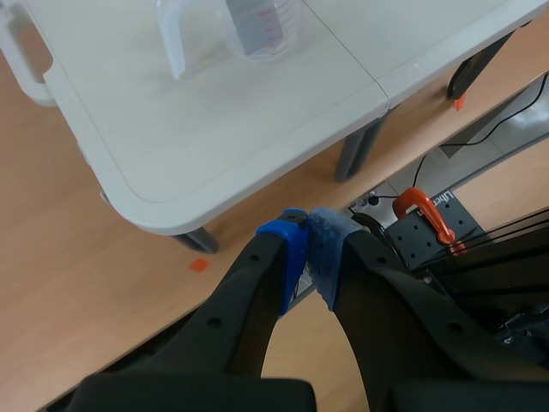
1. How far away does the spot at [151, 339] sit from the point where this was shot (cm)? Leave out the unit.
51.3
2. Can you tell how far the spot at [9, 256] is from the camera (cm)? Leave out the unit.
51.8
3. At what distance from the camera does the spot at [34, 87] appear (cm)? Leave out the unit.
34.0
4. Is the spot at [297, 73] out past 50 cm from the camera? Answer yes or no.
No.
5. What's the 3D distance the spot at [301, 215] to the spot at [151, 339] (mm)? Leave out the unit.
479
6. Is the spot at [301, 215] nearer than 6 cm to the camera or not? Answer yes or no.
No.
